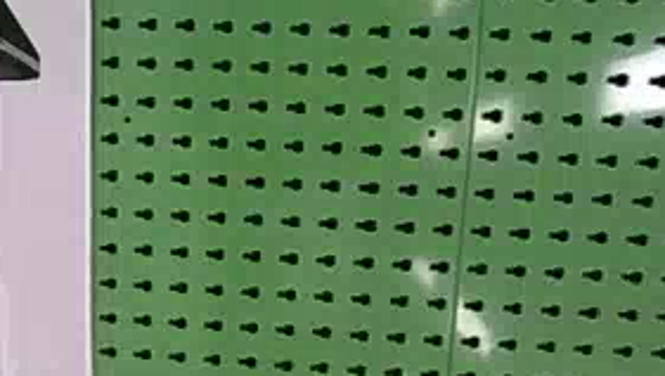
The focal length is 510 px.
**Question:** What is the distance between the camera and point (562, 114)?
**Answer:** 0.624 meters

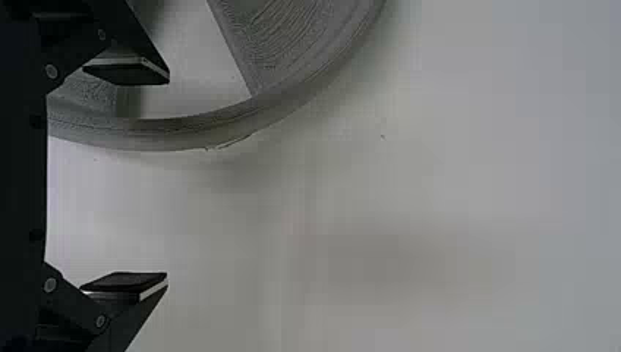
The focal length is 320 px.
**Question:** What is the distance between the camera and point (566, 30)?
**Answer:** 0.246 meters

